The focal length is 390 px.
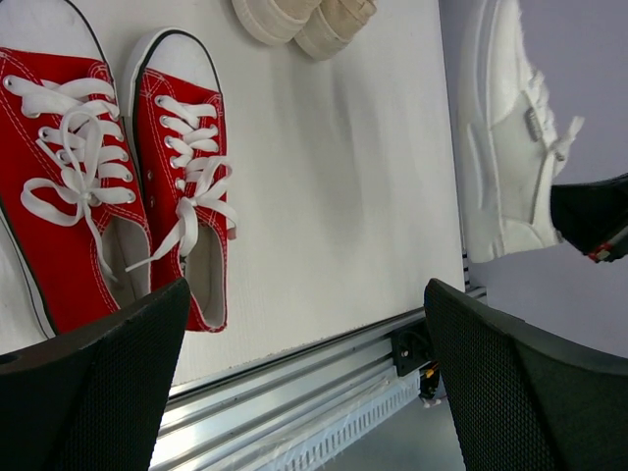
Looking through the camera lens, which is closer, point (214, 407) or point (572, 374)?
point (572, 374)

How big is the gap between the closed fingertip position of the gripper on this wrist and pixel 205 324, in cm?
15.0

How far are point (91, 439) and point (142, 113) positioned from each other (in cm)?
25.6

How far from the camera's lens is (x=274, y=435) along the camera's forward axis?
0.402m

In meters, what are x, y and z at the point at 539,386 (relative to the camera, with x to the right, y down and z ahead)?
(0.044, 0.029, 0.076)

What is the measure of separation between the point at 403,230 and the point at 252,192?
310 millimetres

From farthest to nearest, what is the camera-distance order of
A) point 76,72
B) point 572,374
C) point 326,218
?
point 326,218 → point 76,72 → point 572,374

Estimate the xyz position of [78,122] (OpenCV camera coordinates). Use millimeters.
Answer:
(-148, -73, 239)

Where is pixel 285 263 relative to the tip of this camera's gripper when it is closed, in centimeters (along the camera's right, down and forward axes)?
(-3.0, 1.0, 28.1)

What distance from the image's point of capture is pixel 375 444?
0.529 m

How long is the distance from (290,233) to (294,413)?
20.1cm

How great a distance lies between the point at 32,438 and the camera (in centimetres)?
6.6

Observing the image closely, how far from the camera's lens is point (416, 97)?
0.703m

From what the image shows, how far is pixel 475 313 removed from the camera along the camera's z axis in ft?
0.347

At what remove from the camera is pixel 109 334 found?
0.296ft

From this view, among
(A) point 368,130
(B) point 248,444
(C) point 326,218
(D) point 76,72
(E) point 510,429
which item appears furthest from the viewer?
(A) point 368,130

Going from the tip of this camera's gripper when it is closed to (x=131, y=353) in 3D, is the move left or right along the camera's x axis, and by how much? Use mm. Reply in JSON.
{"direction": "left", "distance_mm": 45}

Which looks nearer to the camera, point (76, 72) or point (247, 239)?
point (76, 72)

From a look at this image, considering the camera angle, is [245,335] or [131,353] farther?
[245,335]

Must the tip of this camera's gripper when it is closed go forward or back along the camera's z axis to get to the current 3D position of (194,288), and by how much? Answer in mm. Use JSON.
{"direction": "forward", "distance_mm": 134}

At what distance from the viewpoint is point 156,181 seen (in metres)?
0.279

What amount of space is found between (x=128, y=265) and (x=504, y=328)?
0.776 feet

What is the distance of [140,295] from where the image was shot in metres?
0.250

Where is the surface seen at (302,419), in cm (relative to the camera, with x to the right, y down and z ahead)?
(-1.4, 20.6, 43.4)

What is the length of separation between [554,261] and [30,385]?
90.4 cm

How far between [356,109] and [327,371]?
0.362 metres

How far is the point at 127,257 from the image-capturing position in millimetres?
257
